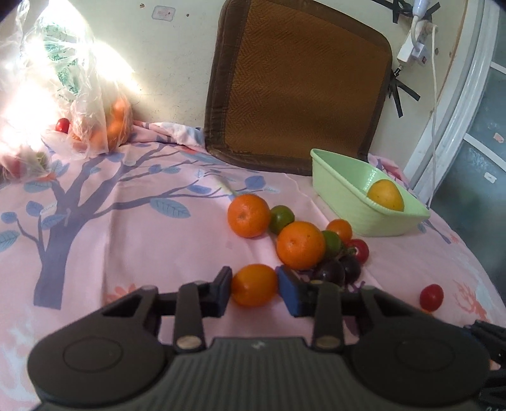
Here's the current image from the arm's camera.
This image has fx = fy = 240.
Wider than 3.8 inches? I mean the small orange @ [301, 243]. No
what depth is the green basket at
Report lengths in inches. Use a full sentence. The estimated depth of the green basket from the camera is 10.7 inches.
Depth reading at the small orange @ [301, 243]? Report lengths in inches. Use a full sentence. Measured from the camera, the small orange @ [301, 243] is 7.3 inches away.
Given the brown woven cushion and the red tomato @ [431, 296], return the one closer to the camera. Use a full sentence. Measured from the camera, the closer of the brown woven cushion and the red tomato @ [431, 296] is the red tomato.
